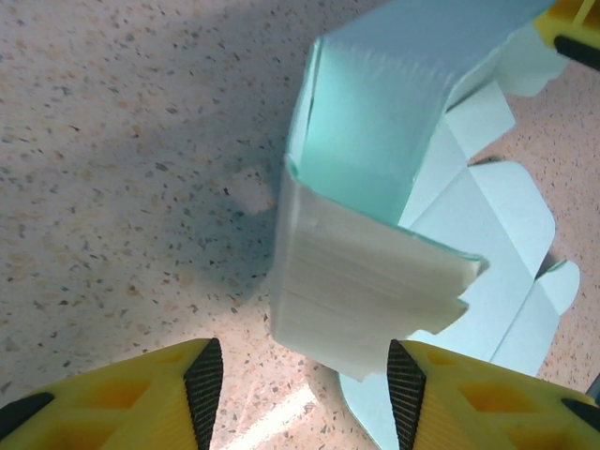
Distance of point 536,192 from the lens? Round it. around 0.28 meters
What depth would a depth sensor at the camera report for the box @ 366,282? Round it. around 0.09 meters
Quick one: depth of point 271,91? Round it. around 0.19 meters
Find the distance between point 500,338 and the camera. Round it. around 0.24 meters
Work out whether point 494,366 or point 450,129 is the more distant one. point 450,129
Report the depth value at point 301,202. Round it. around 0.07 meters
